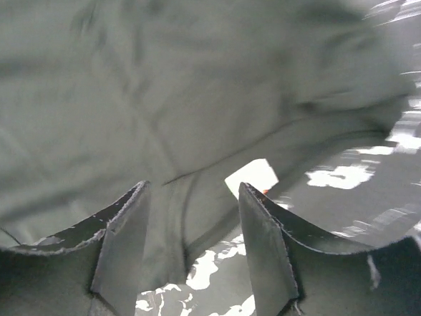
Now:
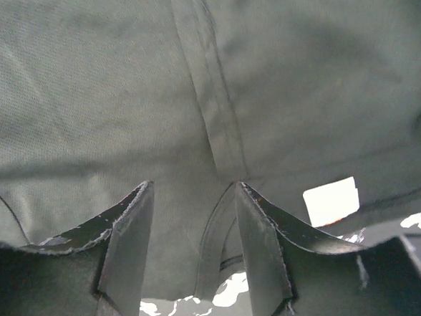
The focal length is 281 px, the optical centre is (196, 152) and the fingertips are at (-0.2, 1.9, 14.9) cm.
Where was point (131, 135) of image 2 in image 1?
[92, 165]
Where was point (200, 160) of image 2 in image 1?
[145, 170]
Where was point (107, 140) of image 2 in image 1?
[76, 173]
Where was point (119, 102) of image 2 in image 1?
[79, 144]
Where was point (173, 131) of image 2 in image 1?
[121, 155]
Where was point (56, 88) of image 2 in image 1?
[35, 145]
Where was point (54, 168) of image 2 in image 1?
[44, 203]
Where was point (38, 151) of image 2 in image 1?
[30, 192]
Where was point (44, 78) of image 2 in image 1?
[26, 140]
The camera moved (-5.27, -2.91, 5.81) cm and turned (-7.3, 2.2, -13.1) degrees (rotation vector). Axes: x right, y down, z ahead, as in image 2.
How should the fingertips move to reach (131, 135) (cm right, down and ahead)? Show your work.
Match in image 1: (92, 165)
Lens distortion: small
With the camera's turn undone = (92, 165) rotated by (7.3, -2.2, 13.1) degrees = (83, 104)
Parallax in x = 83 − 131 = -48 px
Pixels from centre = 83 − 196 = -113 px
Depth = (focal length × move right − pixels from centre × move ahead) / parallax = (281 × (-5.27) − (-113) × 5.81) / (-48) = (-1480.87 − (-656.53)) / (-48) = -824.34 / (-48) = 17.2 cm
Right of the camera = (x − centre x) × depth / focal length = (131 − 196) × 17.2 / 281 = -4.0 cm
Down from the camera = (y − centre y) × depth / focal length = (135 − 152) × 17.2 / 281 = -1.0 cm
From the fingertips = (right, down, depth) − fingertips = (-4.0, -1.0, 17.2) − (-0.2, 1.9, 14.9) = (-3.8, -2.9, 2.3) cm
Between the fingers? no
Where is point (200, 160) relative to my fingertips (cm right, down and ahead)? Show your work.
Match in image 1: (145, 170)
Lens distortion: small
With the camera's turn undone = (145, 170) rotated by (7.3, -2.2, 13.1) degrees = (135, 121)
Parallax in x = 135 − 200 = -65 px
Pixels from centre = 135 − 196 = -61 px
Depth = (focal length × move right − pixels from centre × move ahead) / parallax = (281 × (-5.27) − (-61) × 5.81) / (-65) = (-1480.87 − (-354.41)) / (-65) = -1126.46 / (-65) = 17.3 cm
Right of the camera = (x − centre x) × depth / focal length = (200 − 196) × 17.3 / 281 = 0.2 cm
Down from the camera = (y − centre y) × depth / focal length = (160 − 152) × 17.3 / 281 = 0.5 cm
From the fingertips = (right, down, depth) − fingertips = (0.2, 0.5, 17.3) − (-0.2, 1.9, 14.9) = (0.4, -1.4, 2.4) cm
Between the fingers? no
